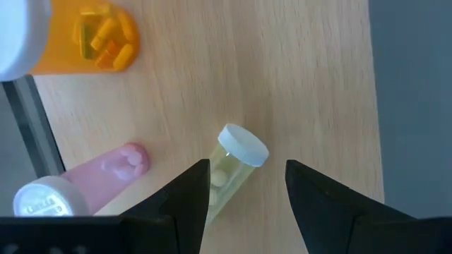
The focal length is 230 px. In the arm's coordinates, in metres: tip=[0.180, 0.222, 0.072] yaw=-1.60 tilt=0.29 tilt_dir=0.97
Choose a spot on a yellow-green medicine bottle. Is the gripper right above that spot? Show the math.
Yellow-green medicine bottle: pixel (227, 173)
Spot straight below the gripper: (249, 168)
Gap right in the picture: about -0.015 m
Gap up in the picture: about -0.009 m
Picture right, in the arm's axes = (cos(yaw), sin(yaw)) = (cos(-1.60), sin(-1.60)) = (-0.029, -1.000)
Picture up, in the arm's axes = (-sin(yaw), cos(yaw)) = (1.000, -0.029)
Move = gap right * picture right + gap up * picture up = -0.015 * (-0.029, -1.000) + (-0.009) * (1.000, -0.029) = (-0.009, 0.015) m
Target = tip + move = (0.180, 0.222) + (-0.009, 0.015) = (0.171, 0.237) m
Distance to move = sqrt((-0.009)^2 + 0.015^2) = 0.017 m
Lined up (within 0.02 m)? 0.017 < 0.02, so yes
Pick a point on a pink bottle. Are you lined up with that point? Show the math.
Pink bottle: pixel (99, 176)
Spot straight below the gripper: (249, 168)
Gap right in the picture: about -0.064 m
Gap up in the picture: about 0.000 m
Picture right, in the arm's axes = (cos(yaw), sin(yaw)) = (cos(-1.60), sin(-1.60)) = (-0.029, -1.000)
Picture up, in the arm's axes = (-sin(yaw), cos(yaw)) = (1.000, -0.029)
Move = gap right * picture right + gap up * picture up = -0.064 * (-0.029, -1.000) + 0.000 * (1.000, -0.029) = (0.002, 0.064) m
Target = tip + move = (0.180, 0.222) + (0.002, 0.064) = (0.182, 0.286) m
Distance to move = sqrt(0.002^2 + 0.064^2) = 0.064 m
Lined up (within 0.02 m)? 0.064 >= 0.02, so no
